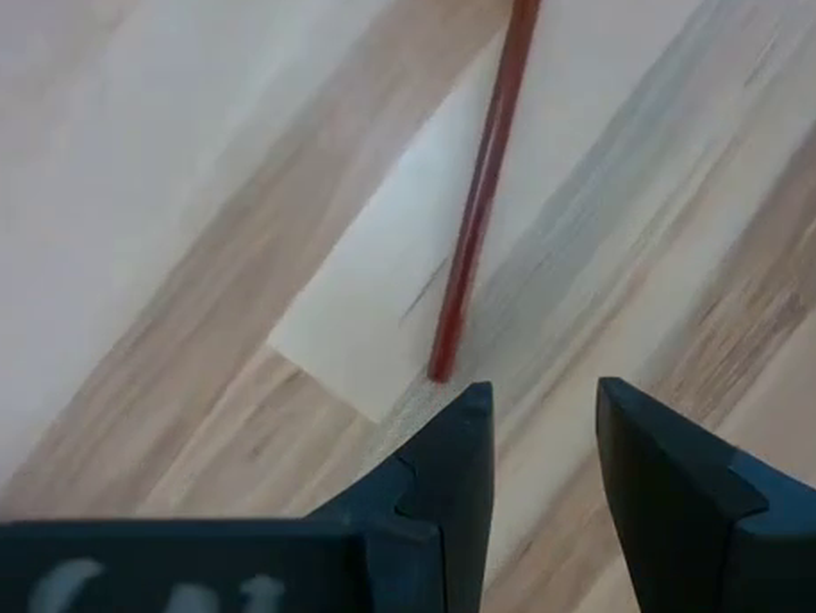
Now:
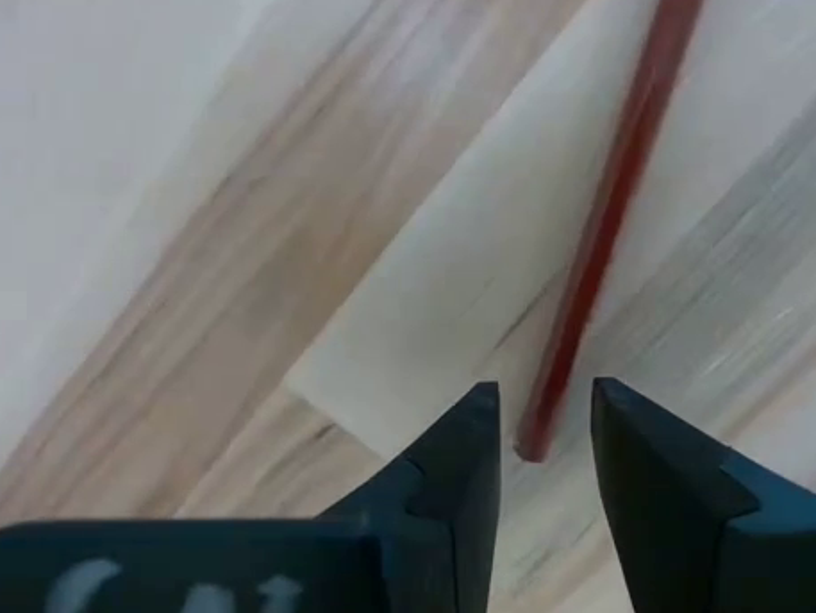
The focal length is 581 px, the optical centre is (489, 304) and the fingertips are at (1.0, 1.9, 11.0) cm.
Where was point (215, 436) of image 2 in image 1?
[216, 385]
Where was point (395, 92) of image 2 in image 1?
[341, 143]
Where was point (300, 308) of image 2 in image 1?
[276, 290]
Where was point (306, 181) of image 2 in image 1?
[282, 203]
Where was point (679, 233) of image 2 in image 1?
[521, 230]
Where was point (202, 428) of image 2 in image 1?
[206, 380]
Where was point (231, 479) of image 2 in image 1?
[224, 421]
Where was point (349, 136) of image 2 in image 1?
[310, 173]
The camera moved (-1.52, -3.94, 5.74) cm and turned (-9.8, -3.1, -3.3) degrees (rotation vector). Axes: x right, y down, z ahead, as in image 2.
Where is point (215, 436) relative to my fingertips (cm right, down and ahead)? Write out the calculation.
Same point in image 1: (216, 385)
Lens distortion: small
Without the rotation = (216, 385) rotated by (9.8, 3.1, 3.3) degrees = (254, 270)
Shift in y = 270 - 436 = -166 px
Pixels from centre = 270 - 304 = -34 px
Depth = (focal length · move down - pixels from centre · move ahead) / shift = (581 · (-3.94) - (-34) · 5.74) / (-166) = (-2289.14 - (-195.16)) / (-166) = -2093.98 / (-166) = 12.6 cm
Right of the camera = (x - centre x) · depth / focal length = (215 - 489) · 12.6 / 581 = -5.9 cm
Down from the camera = (y - centre y) · depth / focal length = (436 - 304) · 12.6 / 581 = 2.9 cm
Offset = (right, down, depth) - fingertips = (-5.9, 2.9, 12.6) - (1.0, 1.9, 11.0) = (-6.9, 1.0, 1.6) cm
If I closed now, would that point be between the fingertips? no
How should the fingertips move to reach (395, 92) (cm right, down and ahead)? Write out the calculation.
Same point in image 1: (341, 143)
Lens distortion: small
Without the rotation = (341, 143) rotated by (9.8, 3.1, 3.3) degrees = (378, 24)
Shift in y = 24 - 92 = -68 px
Pixels from centre = 24 - 304 = -280 px
Depth = (focal length · move down - pixels from centre · move ahead) / shift = (581 · (-3.94) - (-280) · 5.74) / (-68) = (-2289.14 - (-1607.2)) / (-68) = -681.94 / (-68) = 10.0 cm
Right of the camera = (x - centre x) · depth / focal length = (395 - 489) · 10.0 / 581 = -1.6 cm
Down from the camera = (y - centre y) · depth / focal length = (92 - 304) · 10.0 / 581 = -3.6 cm
Offset = (right, down, depth) - fingertips = (-1.6, -3.6, 10.0) - (1.0, 1.9, 11.0) = (-2.6, -5.5, -1.0) cm
If I closed now, would that point be between the fingertips? no
